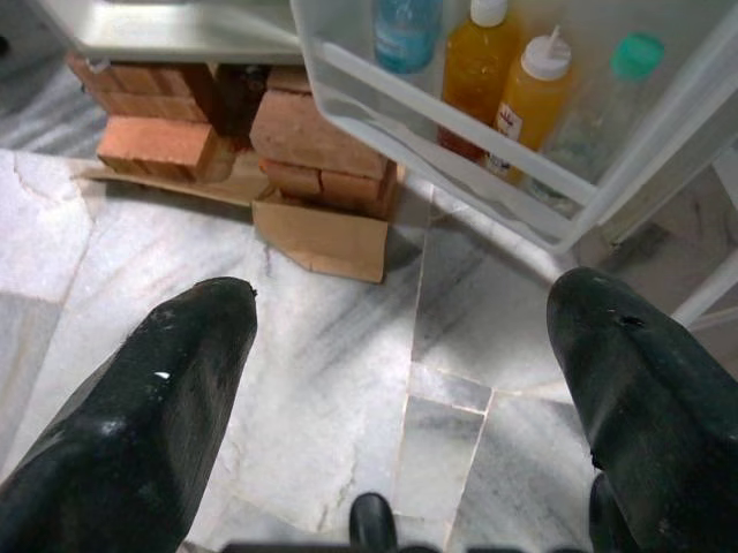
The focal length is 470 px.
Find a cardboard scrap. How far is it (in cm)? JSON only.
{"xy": [324, 235], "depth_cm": 79.0}
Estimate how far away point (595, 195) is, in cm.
36.5
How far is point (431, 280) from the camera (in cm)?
79.6
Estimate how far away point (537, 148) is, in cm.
43.2
